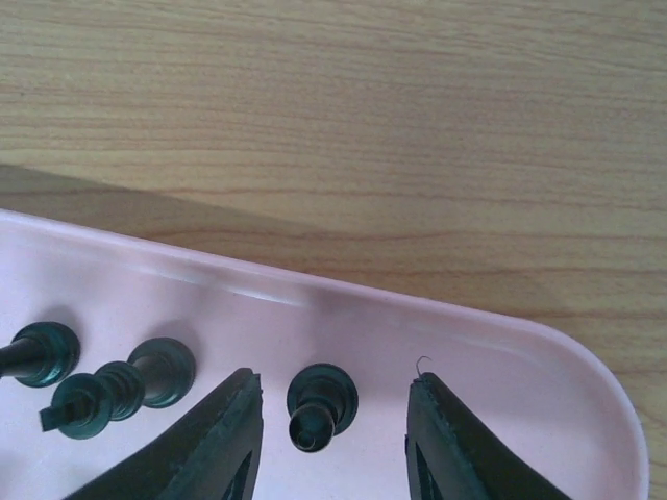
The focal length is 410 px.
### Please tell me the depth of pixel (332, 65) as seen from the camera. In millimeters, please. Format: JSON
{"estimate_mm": 128}

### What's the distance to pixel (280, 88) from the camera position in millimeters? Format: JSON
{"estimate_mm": 128}

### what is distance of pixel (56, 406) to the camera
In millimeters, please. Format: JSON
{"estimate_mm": 78}

